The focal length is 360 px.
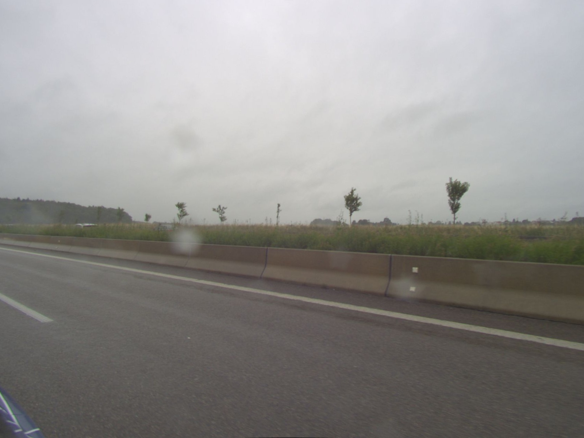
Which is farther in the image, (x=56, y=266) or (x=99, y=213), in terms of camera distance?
(x=99, y=213)

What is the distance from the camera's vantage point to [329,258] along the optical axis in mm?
8179

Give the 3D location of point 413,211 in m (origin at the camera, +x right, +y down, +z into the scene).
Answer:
(2.39, -0.15, 7.17)

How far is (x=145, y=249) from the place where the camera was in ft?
44.8

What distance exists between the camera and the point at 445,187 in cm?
3081

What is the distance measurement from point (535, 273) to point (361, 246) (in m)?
3.45

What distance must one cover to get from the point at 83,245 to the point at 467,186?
1091 inches

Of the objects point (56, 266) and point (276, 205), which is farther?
point (276, 205)

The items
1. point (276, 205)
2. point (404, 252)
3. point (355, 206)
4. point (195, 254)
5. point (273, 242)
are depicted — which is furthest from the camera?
point (276, 205)

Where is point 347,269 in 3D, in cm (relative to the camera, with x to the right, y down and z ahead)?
(120, 106, 789)

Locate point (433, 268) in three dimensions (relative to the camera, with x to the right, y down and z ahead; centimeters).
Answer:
(260, 88, 670)

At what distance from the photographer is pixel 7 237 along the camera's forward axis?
27.1 meters

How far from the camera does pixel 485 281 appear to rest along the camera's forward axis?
607 cm

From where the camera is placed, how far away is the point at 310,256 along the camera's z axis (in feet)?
28.4

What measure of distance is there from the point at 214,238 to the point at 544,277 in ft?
29.5

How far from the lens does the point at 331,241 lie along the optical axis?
9.11m

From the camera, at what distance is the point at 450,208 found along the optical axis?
30267 mm

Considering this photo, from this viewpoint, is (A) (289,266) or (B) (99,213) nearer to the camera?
(A) (289,266)

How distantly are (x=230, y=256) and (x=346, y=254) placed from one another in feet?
13.0

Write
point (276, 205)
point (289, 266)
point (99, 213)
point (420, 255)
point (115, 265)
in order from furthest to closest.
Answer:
point (99, 213), point (276, 205), point (115, 265), point (289, 266), point (420, 255)

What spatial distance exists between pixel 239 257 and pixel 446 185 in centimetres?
2541

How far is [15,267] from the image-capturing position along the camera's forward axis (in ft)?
42.4

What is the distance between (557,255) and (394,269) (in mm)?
2654
